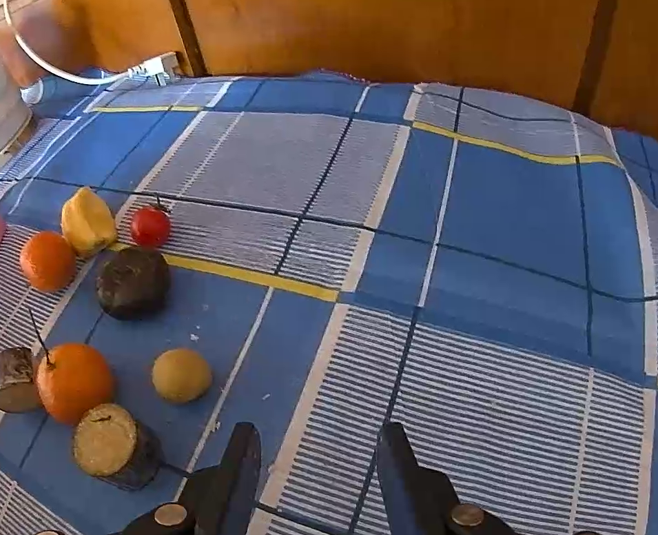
<question>Depth of the spot at (561, 13) from the viewer? Give it in inches. A rough figure will do.</question>
<answer>10</answer>
<question>how far is it the spot at (431, 491) to the spot at (178, 272)
Give it in inches. A rough figure will do.</question>
<answer>8</answer>
<question>What's the range from the camera to the spot at (156, 191)? Give it in inches. A rough figure will do.</question>
<answer>11</answer>
<question>what is distance of the spot at (431, 491) to the camera
Give it in inches. A rough figure will do.</question>
<answer>3</answer>
<question>distance camera the spot at (149, 140)
Give it in inches. A rough figure will do.</question>
<answer>13</answer>
<question>camera to the spot at (614, 180) distance pls
Give it in inches. A rough figure will do.</question>
<answer>9</answer>
<question>What's the camera depth reading for the spot at (599, 389)? Give it in inches. A rough figure will do.</question>
<answer>7</answer>
